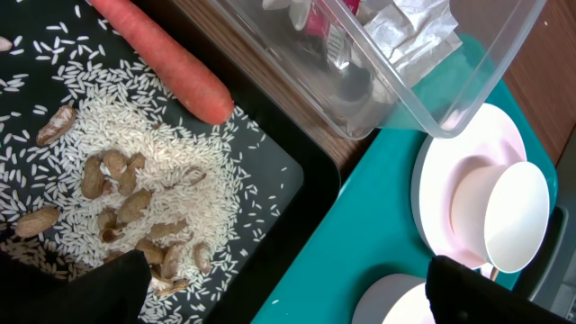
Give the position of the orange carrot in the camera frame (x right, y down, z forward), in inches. [-2.2, -1.8, 7.4]
